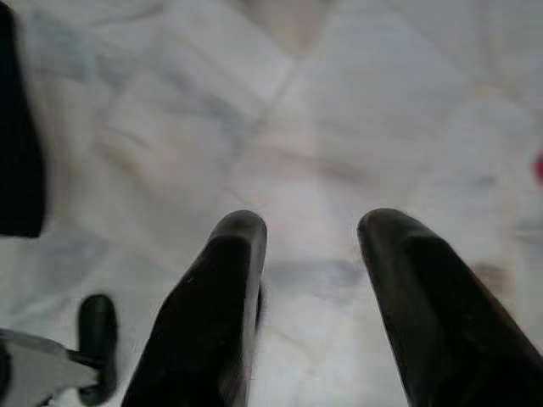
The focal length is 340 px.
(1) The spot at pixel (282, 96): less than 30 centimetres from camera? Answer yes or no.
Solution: no
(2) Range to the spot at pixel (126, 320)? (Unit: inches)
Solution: about 24.8 inches
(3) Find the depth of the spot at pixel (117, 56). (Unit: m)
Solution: about 0.789 metres
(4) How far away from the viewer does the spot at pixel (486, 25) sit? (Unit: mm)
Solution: about 818 millimetres
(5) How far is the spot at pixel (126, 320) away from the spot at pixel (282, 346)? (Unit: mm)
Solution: about 291 millimetres
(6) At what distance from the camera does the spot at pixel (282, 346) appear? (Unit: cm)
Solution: about 60.8 centimetres
